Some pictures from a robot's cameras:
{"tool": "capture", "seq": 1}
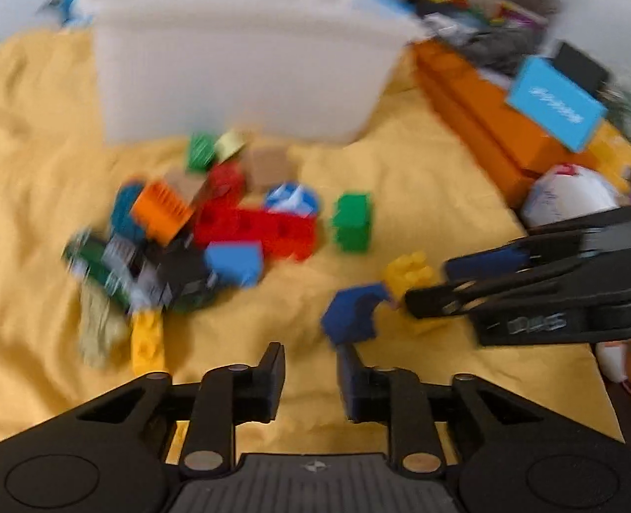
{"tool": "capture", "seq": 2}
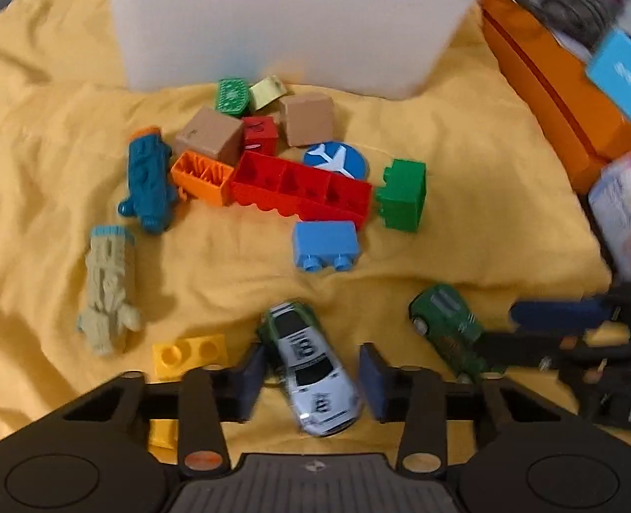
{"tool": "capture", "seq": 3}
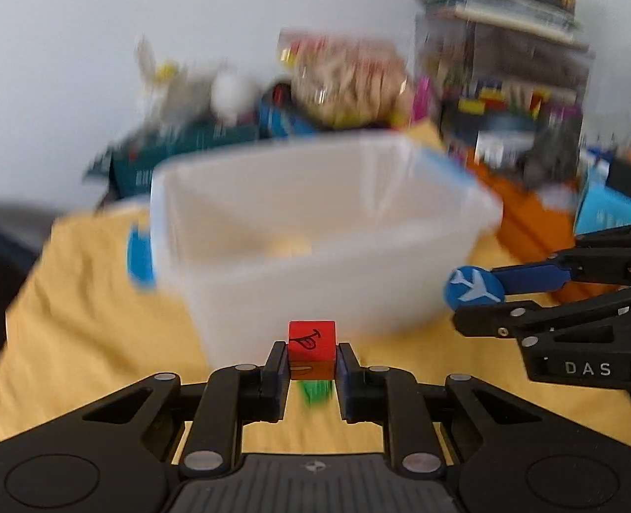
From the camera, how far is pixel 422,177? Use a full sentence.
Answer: By my estimate, pixel 422,177 is 14.1 inches from the camera.
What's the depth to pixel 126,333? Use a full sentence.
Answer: From the viewpoint of this photo, pixel 126,333 is 12.6 inches away.
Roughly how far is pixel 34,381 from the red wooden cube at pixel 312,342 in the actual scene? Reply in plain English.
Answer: Straight-line distance, pixel 34,381 to the red wooden cube at pixel 312,342: 11.6 inches.
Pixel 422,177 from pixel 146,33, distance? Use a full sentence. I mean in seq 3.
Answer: Measured in 3D, the distance from pixel 422,177 to pixel 146,33 is 23.4 inches.
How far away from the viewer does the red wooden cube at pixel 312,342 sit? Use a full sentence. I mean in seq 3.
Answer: The camera sees the red wooden cube at pixel 312,342 at a depth of 5.4 inches.
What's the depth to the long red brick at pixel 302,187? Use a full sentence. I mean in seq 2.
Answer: Seen from the camera, the long red brick at pixel 302,187 lies at a depth of 7.6 inches.
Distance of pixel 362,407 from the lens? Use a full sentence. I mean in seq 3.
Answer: Pixel 362,407 is at a depth of 3.8 inches.
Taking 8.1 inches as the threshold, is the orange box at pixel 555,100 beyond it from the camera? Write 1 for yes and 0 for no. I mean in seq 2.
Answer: 1
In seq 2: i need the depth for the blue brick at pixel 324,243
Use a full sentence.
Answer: The camera sees the blue brick at pixel 324,243 at a depth of 7.1 inches.
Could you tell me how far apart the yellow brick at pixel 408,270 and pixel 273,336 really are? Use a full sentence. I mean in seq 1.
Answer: The direct distance between the yellow brick at pixel 408,270 and pixel 273,336 works out to 3.7 inches.
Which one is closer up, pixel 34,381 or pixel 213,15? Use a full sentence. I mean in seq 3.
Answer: Of pixel 213,15 and pixel 34,381, the one nearer the lens is pixel 34,381.
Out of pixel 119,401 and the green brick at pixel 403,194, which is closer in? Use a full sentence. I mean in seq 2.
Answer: Out of pixel 119,401 and the green brick at pixel 403,194, closest to the camera is pixel 119,401.
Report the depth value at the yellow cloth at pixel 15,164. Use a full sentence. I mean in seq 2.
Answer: Seen from the camera, the yellow cloth at pixel 15,164 lies at a depth of 6.7 inches.
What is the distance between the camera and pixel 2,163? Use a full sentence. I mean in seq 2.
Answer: The distance from the camera to pixel 2,163 is 6.7 inches.
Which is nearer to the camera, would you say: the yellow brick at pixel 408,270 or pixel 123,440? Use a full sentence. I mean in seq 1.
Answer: Of the yellow brick at pixel 408,270 and pixel 123,440, the shallower in depth is pixel 123,440.
